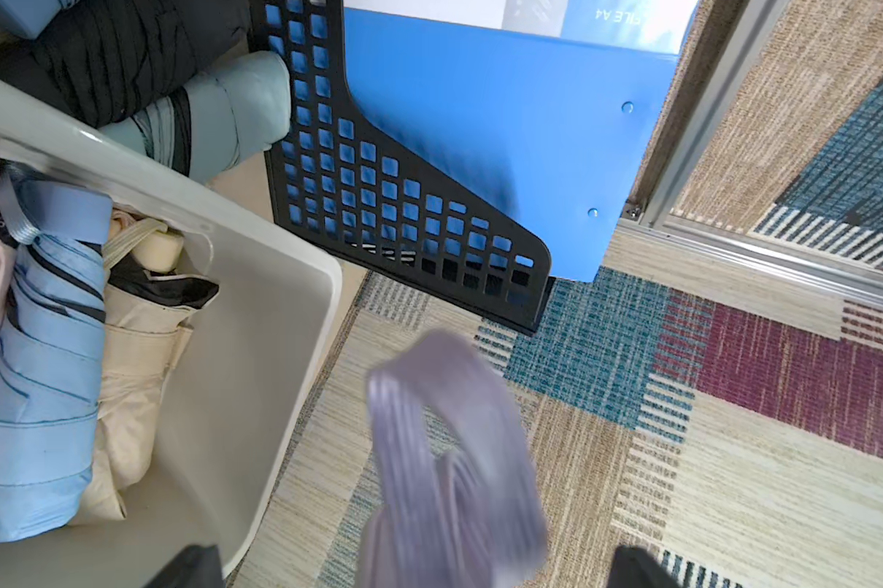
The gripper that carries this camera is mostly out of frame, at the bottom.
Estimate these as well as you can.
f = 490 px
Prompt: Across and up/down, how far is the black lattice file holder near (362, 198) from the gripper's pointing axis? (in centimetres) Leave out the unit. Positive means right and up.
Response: -5.0, -3.5

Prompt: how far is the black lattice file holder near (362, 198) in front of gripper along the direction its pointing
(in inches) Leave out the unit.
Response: 13.9

